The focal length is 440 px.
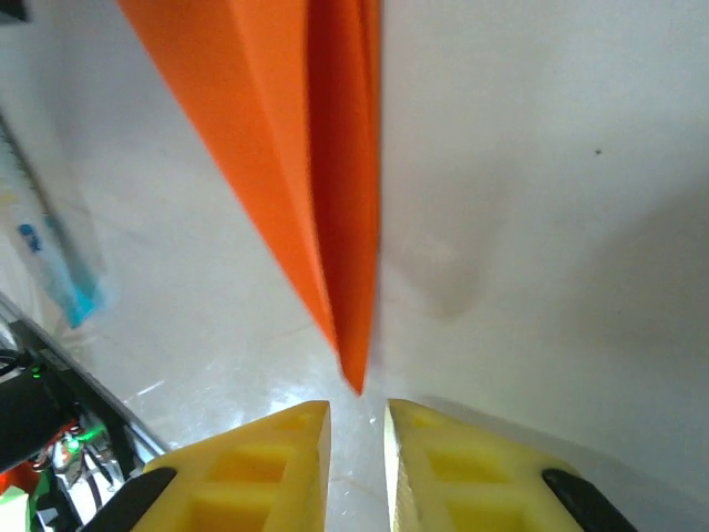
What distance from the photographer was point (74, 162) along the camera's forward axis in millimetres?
184

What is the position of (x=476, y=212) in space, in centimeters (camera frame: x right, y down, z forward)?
(2.2, -0.9, 7.5)

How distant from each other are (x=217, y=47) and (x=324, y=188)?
45mm

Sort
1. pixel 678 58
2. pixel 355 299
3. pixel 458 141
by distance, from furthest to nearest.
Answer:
1. pixel 355 299
2. pixel 458 141
3. pixel 678 58

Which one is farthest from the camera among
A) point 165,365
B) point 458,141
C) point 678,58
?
point 165,365

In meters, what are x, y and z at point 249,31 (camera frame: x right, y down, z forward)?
(-0.021, -0.048, 0.089)

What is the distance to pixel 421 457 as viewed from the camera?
67 millimetres

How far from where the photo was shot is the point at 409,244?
87mm

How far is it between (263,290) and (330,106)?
0.063 metres

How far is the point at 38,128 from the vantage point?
7.77 inches

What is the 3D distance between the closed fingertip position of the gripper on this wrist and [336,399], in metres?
0.029

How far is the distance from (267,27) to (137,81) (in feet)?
0.221

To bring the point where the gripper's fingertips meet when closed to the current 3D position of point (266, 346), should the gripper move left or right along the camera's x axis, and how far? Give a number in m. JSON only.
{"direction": "left", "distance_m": 0.028}

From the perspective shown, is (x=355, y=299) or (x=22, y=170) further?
(x=22, y=170)

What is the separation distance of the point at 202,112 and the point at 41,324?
331mm

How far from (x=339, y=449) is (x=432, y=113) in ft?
0.330

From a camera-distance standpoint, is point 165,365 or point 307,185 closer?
point 307,185

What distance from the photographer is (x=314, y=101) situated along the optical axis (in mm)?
81

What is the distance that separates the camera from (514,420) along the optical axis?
0.282 ft

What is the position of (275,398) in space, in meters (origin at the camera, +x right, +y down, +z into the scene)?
(-0.026, 0.044, 0.145)

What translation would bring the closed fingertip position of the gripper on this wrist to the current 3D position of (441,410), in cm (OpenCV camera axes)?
(1.9, -0.1, 0.4)

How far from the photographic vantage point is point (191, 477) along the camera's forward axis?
0.062 m

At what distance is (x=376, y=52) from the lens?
76 mm

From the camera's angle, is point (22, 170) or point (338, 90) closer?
point (338, 90)

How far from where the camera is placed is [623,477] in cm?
7.5

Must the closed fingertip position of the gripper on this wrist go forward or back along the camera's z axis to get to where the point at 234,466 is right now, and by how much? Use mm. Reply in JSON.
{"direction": "back", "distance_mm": 22}
